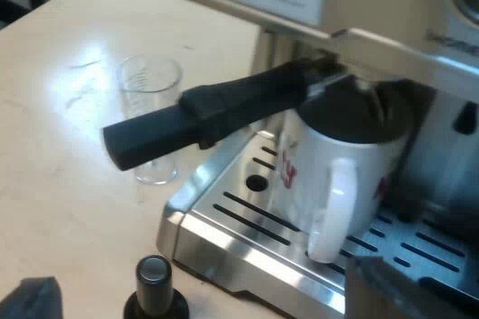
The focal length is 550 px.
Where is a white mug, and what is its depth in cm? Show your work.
Position in the image: (338, 157)
Opposite edges: (310, 257), (356, 91)
Size in the image = sqrt((356 - 310)^2 + (257 - 91)^2) = 172 px
Physical size ≈ 11.1 cm
Depth = focal length * physical size / size in the image = 550 * 11.1 / 172 = 35.5 cm
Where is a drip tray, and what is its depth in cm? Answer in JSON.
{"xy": [219, 232], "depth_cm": 40.9}
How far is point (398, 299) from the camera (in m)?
0.095
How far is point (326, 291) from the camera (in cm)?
37.9
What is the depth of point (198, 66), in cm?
64.1
